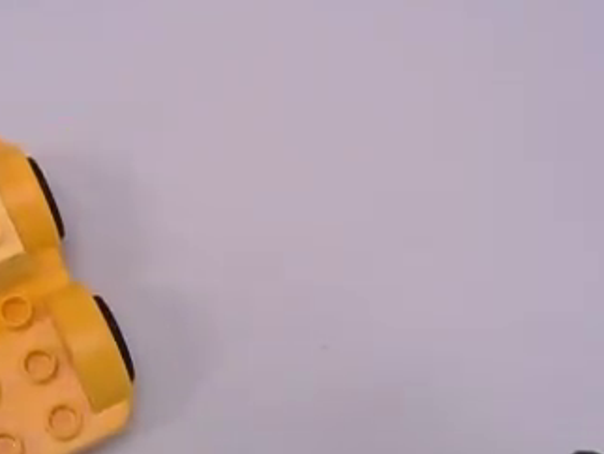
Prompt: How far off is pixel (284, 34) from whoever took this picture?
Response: 0.274 m.

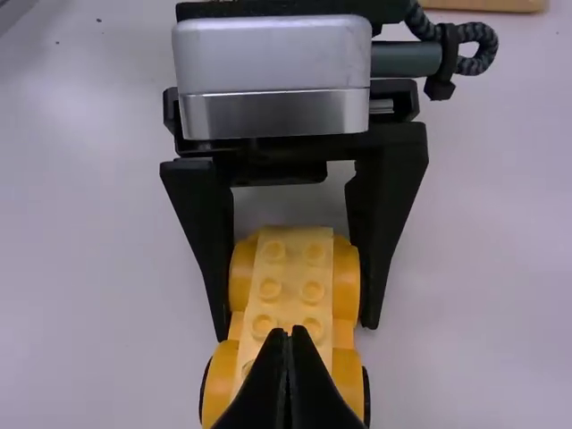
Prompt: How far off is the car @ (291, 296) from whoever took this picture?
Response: 0.131 m.

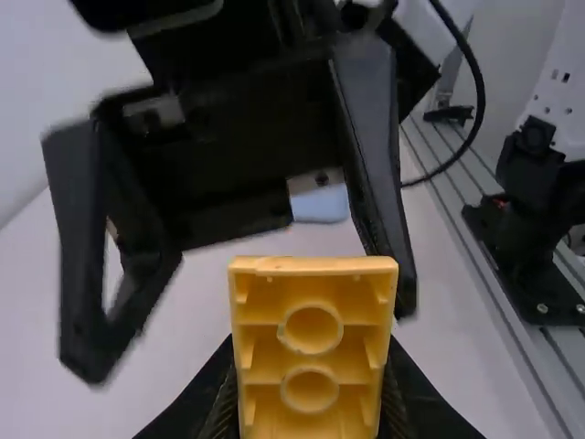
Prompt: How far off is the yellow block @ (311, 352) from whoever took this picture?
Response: 0.071 m.

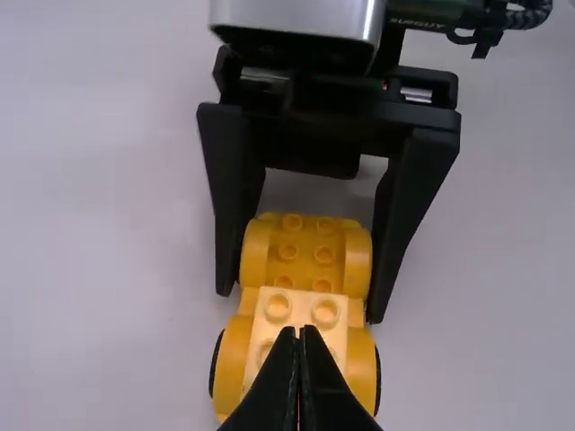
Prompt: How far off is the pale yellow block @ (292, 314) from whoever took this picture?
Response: 0.121 m.

